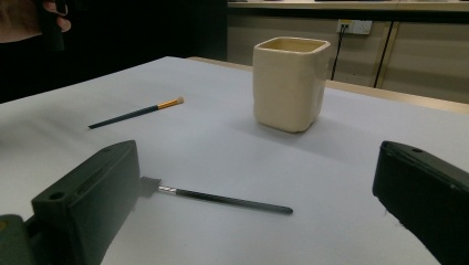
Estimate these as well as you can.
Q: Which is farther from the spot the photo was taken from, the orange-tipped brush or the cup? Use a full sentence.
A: Seen from the camera, of the orange-tipped brush and the cup the further one is the orange-tipped brush.
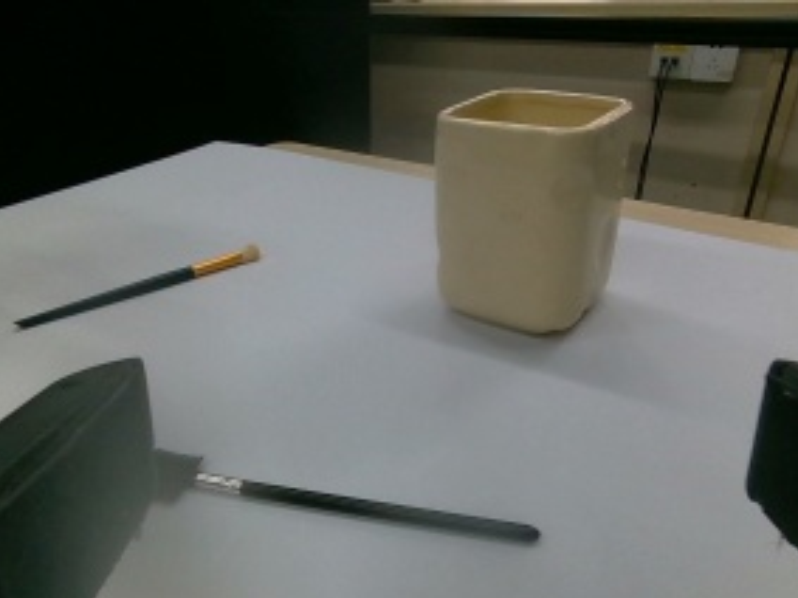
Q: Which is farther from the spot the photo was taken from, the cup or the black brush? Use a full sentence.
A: Seen from the camera, of the cup and the black brush the further one is the cup.
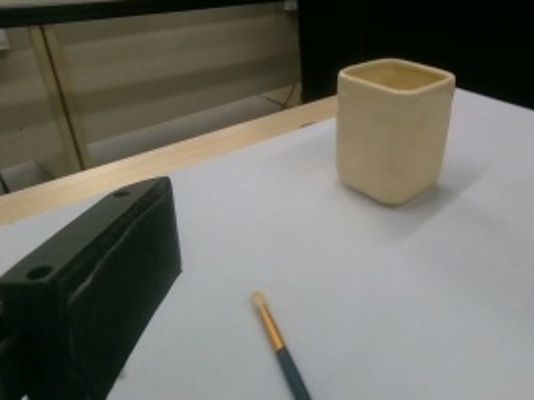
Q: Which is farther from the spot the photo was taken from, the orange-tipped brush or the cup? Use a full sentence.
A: Seen from the camera, of the orange-tipped brush and the cup the further one is the cup.
